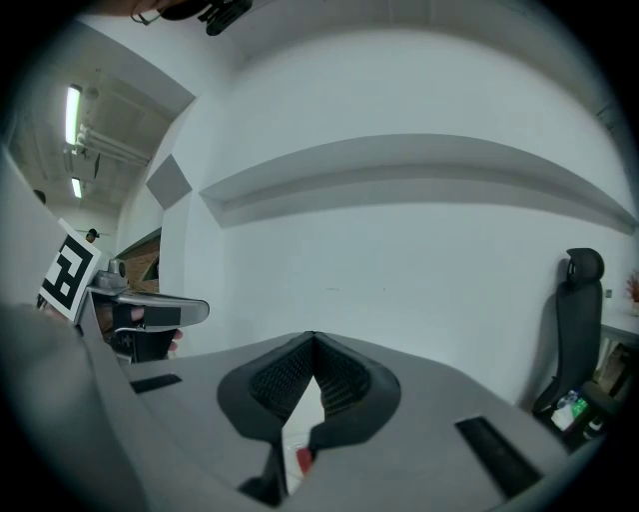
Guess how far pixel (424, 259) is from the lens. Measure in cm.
It's 41.7 centimeters away.
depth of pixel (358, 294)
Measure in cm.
Roughly 47.5 centimeters.
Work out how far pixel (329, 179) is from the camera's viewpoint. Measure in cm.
Somewhere near 53.4 centimeters.
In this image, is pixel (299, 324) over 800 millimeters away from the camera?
no
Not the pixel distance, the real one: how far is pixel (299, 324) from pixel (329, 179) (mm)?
Roughly 558 millimeters.
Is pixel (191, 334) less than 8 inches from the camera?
no
